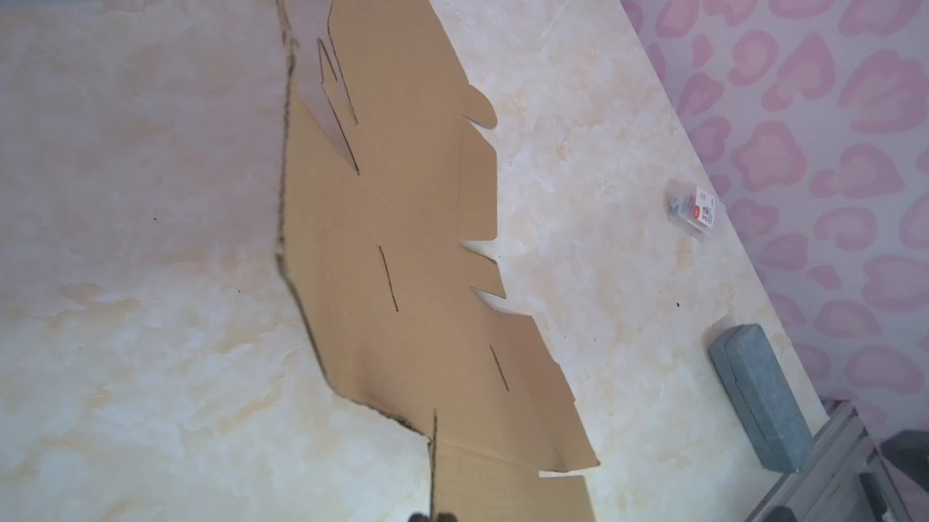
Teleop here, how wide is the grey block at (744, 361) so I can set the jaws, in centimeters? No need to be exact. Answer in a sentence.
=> The grey block at (744, 361) measures 7 cm across.
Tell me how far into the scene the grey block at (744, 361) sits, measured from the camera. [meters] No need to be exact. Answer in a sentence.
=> From where the picture was taken, the grey block at (744, 361) is about 0.45 m away.
